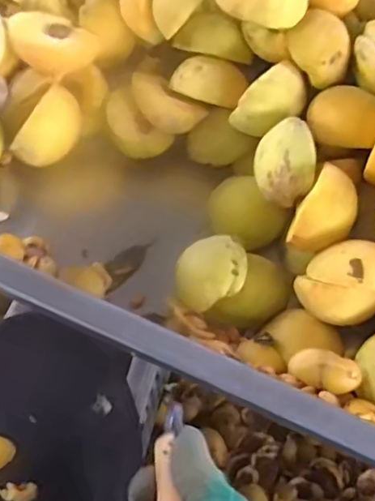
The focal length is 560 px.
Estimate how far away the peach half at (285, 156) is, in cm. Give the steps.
Edge pixels: (287, 117), (287, 207)
Physical span ≈ 6.8 cm
Span in pixels = 207 - 117 = 90 px
Distance from the camera = focal length * physical span / span in pixels = 560 * 6.8 / 90 = 42.3 cm
